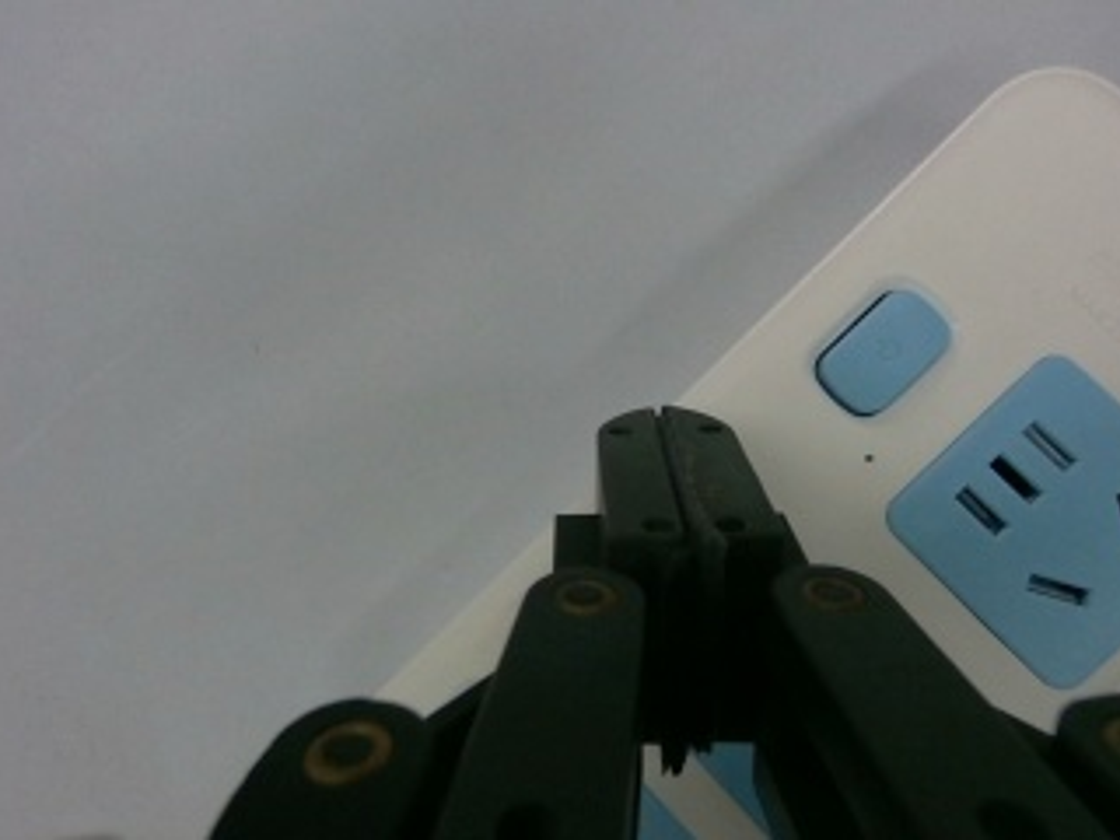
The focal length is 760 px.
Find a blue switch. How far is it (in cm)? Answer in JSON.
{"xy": [883, 348], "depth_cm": 10.7}
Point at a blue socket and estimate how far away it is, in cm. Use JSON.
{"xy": [1065, 516], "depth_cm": 10.3}
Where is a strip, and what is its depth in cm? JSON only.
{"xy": [1083, 348], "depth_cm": 10.5}
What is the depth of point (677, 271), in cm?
14.5
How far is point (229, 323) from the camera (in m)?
0.157
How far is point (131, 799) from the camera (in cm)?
15.1
